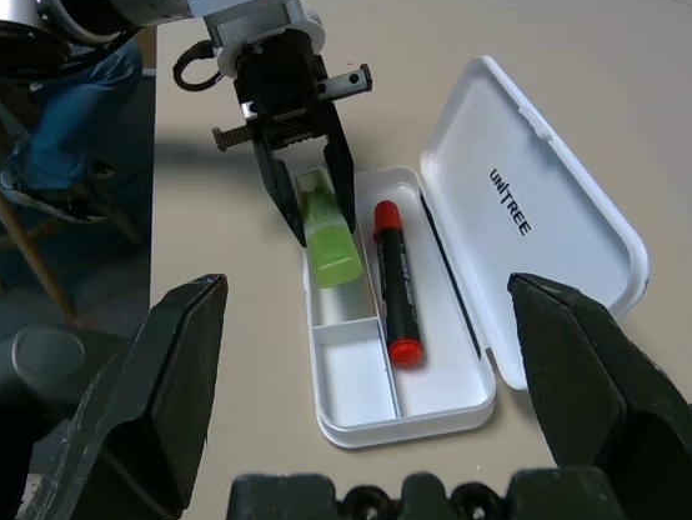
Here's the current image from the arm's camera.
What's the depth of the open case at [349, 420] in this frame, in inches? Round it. Roughly 9in from the viewpoint.
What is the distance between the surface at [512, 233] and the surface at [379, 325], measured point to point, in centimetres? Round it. About 8cm.
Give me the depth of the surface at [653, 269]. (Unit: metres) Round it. I'd say 0.29m.
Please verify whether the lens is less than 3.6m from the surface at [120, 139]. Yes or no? yes
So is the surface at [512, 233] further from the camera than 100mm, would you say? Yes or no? yes
